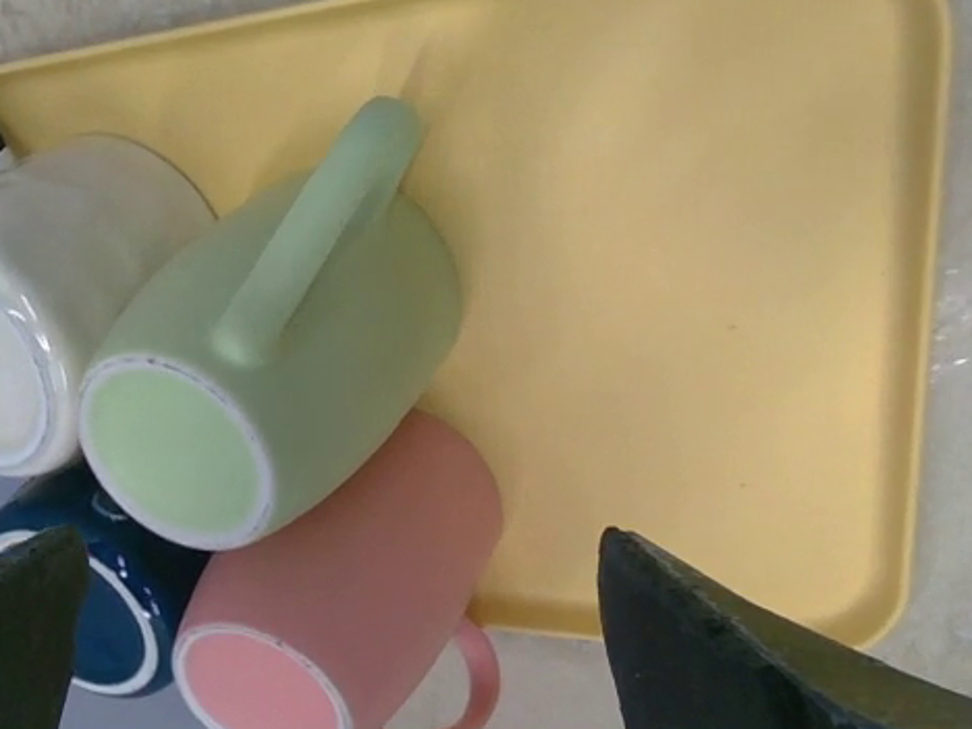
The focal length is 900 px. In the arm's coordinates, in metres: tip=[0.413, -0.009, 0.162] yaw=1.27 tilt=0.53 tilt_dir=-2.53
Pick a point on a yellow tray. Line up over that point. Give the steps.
Yellow tray: pixel (671, 84)
Where the gripper would land: (562, 257)
Error right in the picture ≈ 0.023 m
Error up in the picture ≈ 0.052 m
Picture right, in the arm's axes = (cos(yaw), sin(yaw)) = (cos(1.27), sin(1.27)) = (0.296, 0.955)
Picture up, in the arm's axes = (-sin(yaw), cos(yaw)) = (-0.955, 0.296)
Move = error right · picture right + error up · picture up = 0.023 · (0.296, 0.955) + 0.052 · (-0.955, 0.296) = (-0.043, 0.037) m
Target = tip + move = (0.413, -0.009) + (-0.043, 0.037) = (0.370, 0.028) m
Distance to move = √((-0.043)² + 0.037²) = 0.057 m
Lined up before the move (within 0.02 m)? 0.057 ≥ 0.02, so no
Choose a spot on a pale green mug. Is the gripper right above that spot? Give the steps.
Pale green mug: pixel (275, 347)
Where the gripper would land: (562, 257)
Error right in the picture ≈ -0.045 m
Error up in the picture ≈ 0.002 m
Picture right, in the arm's axes = (cos(yaw), sin(yaw)) = (cos(1.27), sin(1.27)) = (0.296, 0.955)
Picture up, in the arm's axes = (-sin(yaw), cos(yaw)) = (-0.955, 0.296)
Move = error right · picture right + error up · picture up = -0.045 · (0.296, 0.955) + 0.002 · (-0.955, 0.296) = (-0.015, -0.042) m
Target = tip + move = (0.413, -0.009) + (-0.015, -0.042) = (0.398, -0.051) m
Distance to move = √((-0.015)² + (-0.042)²) = 0.045 m
Lined up (within 0.02 m)? 0.045 ≥ 0.02, so no
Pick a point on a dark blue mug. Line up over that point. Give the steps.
Dark blue mug: pixel (146, 568)
Where the gripper would land: (562, 257)
Error right in the picture ≈ -0.102 m
Error up in the picture ≈ -0.092 m
Picture right, in the arm's axes = (cos(yaw), sin(yaw)) = (cos(1.27), sin(1.27)) = (0.296, 0.955)
Picture up, in the arm's axes = (-sin(yaw), cos(yaw)) = (-0.955, 0.296)
Move = error right · picture right + error up · picture up = -0.102 · (0.296, 0.955) + (-0.092) · (-0.955, 0.296) = (0.058, -0.125) m
Target = tip + move = (0.413, -0.009) + (0.058, -0.125) = (0.471, -0.134) m
Distance to move = √(0.058² + (-0.125)²) = 0.138 m
Lined up before the move (within 0.02 m)? 0.138 ≥ 0.02, so no
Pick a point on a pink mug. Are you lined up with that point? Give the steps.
Pink mug: pixel (322, 619)
Where the gripper would land: (562, 257)
Error right in the picture ≈ -0.034 m
Error up in the picture ≈ -0.077 m
Picture right, in the arm's axes = (cos(yaw), sin(yaw)) = (cos(1.27), sin(1.27)) = (0.296, 0.955)
Picture up, in the arm's axes = (-sin(yaw), cos(yaw)) = (-0.955, 0.296)
Move = error right · picture right + error up · picture up = -0.034 · (0.296, 0.955) + (-0.077) · (-0.955, 0.296) = (0.063, -0.055) m
Target = tip + move = (0.413, -0.009) + (0.063, -0.055) = (0.476, -0.064) m
Distance to move = √(0.063² + (-0.055)²) = 0.084 m
Lined up (within 0.02 m)? 0.084 ≥ 0.02, so no
